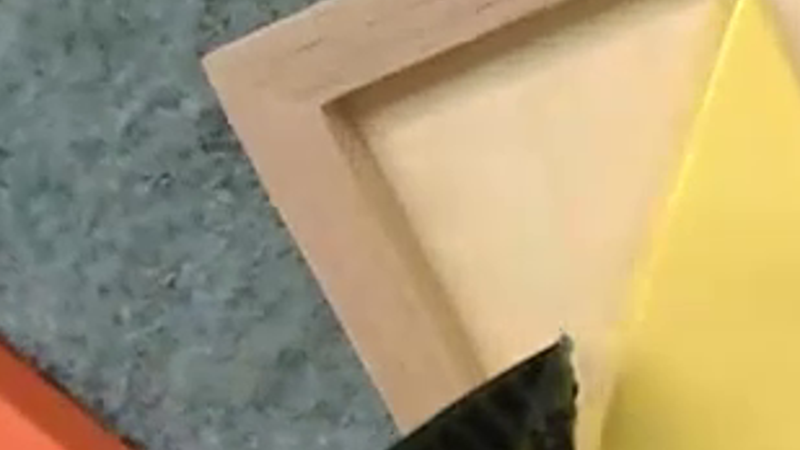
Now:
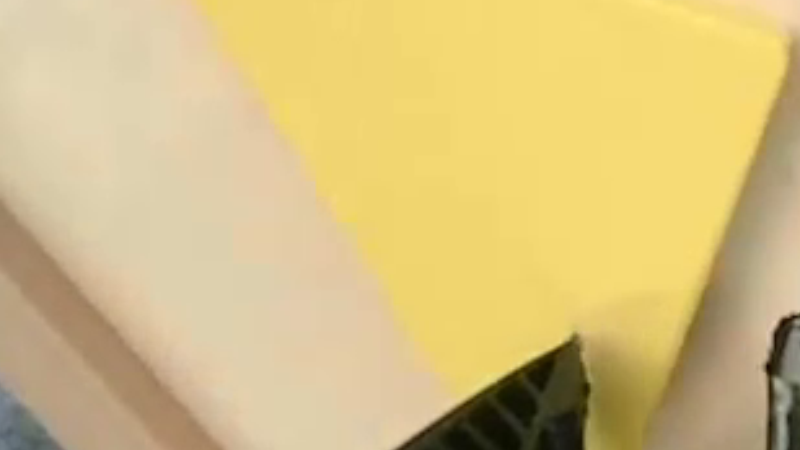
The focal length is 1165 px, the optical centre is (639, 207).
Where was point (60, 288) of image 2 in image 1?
[470, 361]
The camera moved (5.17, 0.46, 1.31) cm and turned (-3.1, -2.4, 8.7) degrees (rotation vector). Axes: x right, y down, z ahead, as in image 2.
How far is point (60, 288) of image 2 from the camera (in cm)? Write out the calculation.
Match in image 1: (470, 361)
Lens distortion: small
With the camera's turn undone = (470, 361) rotated by (3.1, 2.4, -8.7) degrees = (540, 317)
Parallax in x = 540 - 60 = 480 px
Pixels from centre = 540 - 639 = -99 px
Depth = (focal length · move right - pixels from centre · move ahead) / parallax = (1165 · 5.17 - (-99) · 1.31) / 480 = (6023.05 - (-129.69)) / 480 = 6152.74 / 480 = 12.8 cm
